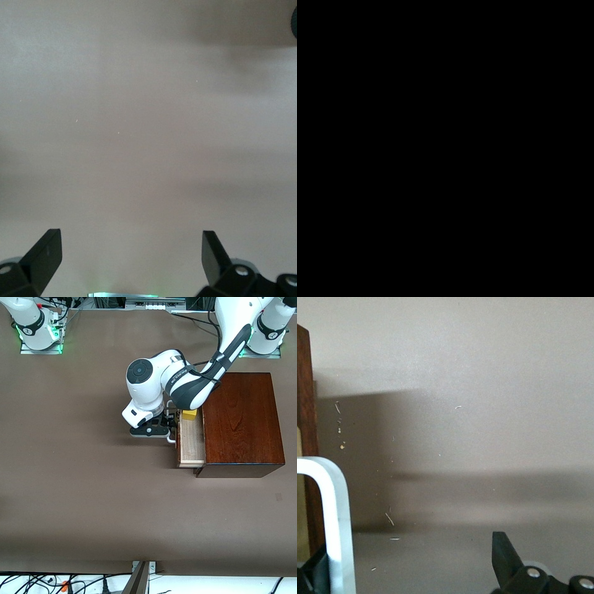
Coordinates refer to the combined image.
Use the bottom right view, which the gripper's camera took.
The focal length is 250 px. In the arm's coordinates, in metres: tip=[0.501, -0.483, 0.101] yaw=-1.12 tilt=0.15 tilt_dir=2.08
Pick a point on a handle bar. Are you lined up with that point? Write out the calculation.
Handle bar: pixel (333, 525)
Where the gripper would land: (441, 491)
Error right in the image ≈ -0.032 m
Error up in the image ≈ 0.029 m (as if seen from straight overhead; perspective puts the point's pixel below the landing spot)
Image right, in the arm's axes = (cos(yaw), sin(yaw)) = (cos(-1.12), sin(-1.12)) = (0.436, -0.900)
Image up, in the arm's axes = (-sin(yaw), cos(yaw)) = (0.900, 0.436)
Move = error right × image right + error up × image up = -0.032 × (0.436, -0.900) + 0.029 × (0.900, 0.436) = (0.012, 0.041) m
New position = tip + move = (0.501, -0.483) + (0.012, 0.041) = (0.513, -0.442) m
Distance to move = √(0.012² + 0.041²) = 0.043 m
Lined up (within 0.02 m)? 0.043 ≥ 0.02, so no
